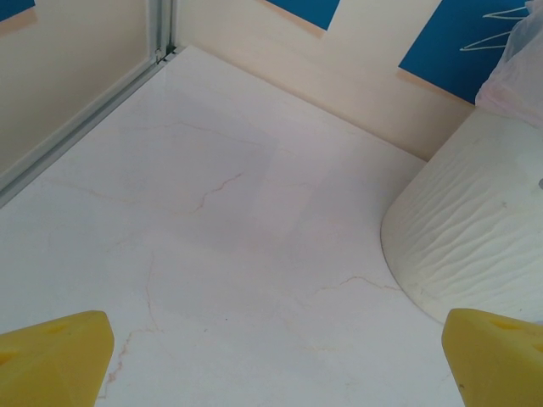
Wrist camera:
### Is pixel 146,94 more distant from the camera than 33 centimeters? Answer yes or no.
Yes.

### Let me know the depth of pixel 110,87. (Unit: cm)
53.7

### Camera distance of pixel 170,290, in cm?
35.8

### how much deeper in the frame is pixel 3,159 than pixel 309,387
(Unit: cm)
5.8

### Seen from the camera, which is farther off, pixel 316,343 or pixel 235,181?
pixel 235,181

